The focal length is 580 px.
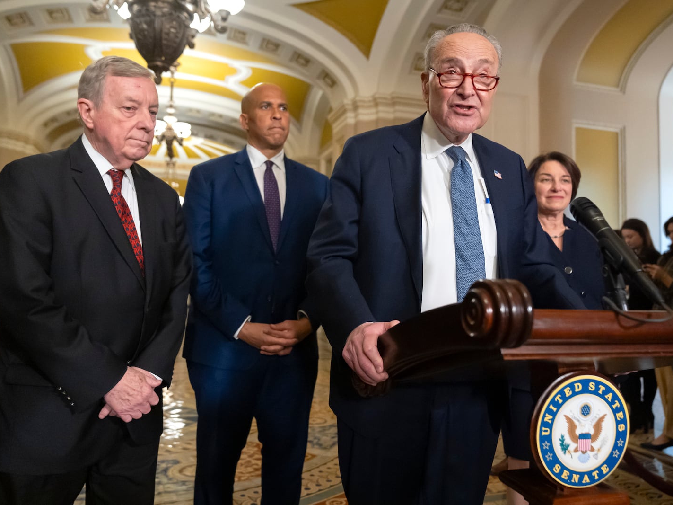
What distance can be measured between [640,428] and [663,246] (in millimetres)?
4615

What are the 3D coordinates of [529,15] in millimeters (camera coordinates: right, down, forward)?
(2074, -2550, 6342)

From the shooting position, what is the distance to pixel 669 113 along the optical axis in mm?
7147

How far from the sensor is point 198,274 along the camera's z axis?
2139 mm

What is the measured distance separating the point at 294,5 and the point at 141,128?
7139mm

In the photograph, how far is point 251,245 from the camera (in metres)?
2.19

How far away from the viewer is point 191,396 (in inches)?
206

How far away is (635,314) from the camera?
2.92 ft

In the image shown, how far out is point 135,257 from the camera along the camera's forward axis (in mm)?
1574

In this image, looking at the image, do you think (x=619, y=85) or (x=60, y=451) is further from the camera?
(x=619, y=85)

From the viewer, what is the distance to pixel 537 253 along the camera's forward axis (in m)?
1.43

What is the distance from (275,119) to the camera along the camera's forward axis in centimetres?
229

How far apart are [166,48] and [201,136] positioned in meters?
10.2

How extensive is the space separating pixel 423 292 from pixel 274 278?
95cm

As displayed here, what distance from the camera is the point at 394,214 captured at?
139 centimetres

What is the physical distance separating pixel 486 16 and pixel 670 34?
202cm

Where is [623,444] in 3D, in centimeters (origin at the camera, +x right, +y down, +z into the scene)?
(46, 31, 96)

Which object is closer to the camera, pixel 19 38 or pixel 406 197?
pixel 406 197

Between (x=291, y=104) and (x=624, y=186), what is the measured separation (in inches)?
280

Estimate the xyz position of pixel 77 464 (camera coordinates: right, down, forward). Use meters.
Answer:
(-0.66, 0.54, 1.47)

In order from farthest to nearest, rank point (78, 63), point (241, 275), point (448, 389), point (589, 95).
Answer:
point (78, 63)
point (589, 95)
point (241, 275)
point (448, 389)

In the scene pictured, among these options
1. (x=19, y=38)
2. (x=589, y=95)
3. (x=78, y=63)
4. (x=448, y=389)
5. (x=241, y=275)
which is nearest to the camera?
(x=448, y=389)
